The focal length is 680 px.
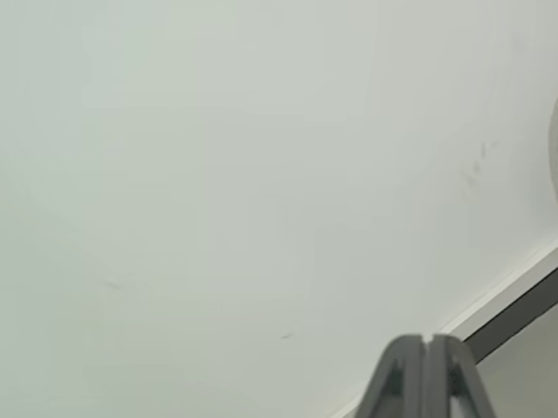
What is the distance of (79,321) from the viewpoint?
30.62 inches

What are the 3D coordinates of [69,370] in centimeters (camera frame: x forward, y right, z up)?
(80.4, -23.2, -18.2)

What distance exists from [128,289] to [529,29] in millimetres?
489

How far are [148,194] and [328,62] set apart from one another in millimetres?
219

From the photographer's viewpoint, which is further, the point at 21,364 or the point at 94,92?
the point at 21,364

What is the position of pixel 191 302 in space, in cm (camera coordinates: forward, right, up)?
(76.8, -9.5, -10.3)

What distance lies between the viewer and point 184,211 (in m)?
0.724

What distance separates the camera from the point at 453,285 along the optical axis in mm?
762

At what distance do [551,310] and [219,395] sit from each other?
1.357 feet

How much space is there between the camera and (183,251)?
743 millimetres

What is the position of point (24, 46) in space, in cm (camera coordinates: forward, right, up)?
(66.4, -21.4, 13.6)

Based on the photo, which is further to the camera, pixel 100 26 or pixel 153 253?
pixel 153 253

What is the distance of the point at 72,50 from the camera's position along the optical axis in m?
0.664

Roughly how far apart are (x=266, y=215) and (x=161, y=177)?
106 mm

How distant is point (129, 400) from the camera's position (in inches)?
32.35

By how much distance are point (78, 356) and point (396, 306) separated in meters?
0.357

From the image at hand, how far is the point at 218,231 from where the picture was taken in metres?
0.733

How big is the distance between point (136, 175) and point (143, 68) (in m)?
0.103

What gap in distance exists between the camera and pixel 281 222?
72.9cm

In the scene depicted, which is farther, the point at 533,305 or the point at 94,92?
the point at 533,305

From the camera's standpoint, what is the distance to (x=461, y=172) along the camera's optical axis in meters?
0.706
